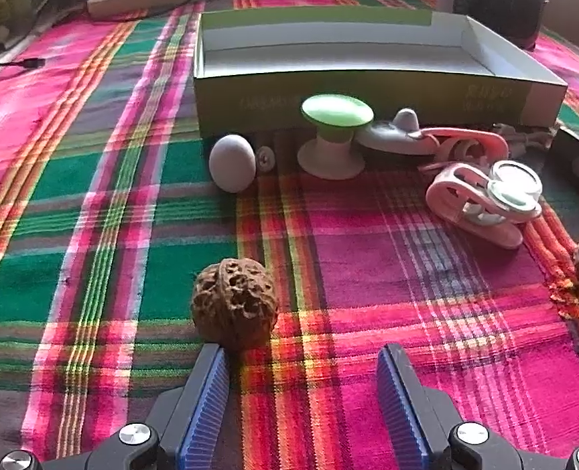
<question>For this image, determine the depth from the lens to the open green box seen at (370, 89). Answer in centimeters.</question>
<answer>20.9 cm.</answer>
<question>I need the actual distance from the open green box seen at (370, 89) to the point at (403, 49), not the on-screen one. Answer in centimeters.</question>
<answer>15.2 cm.</answer>
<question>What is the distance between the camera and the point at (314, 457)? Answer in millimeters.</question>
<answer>105 mm.</answer>
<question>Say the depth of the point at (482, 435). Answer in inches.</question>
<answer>2.8 in.</answer>
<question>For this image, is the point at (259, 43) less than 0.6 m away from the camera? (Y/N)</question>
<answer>Y.</answer>
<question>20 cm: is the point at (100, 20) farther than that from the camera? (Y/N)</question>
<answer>Y.</answer>
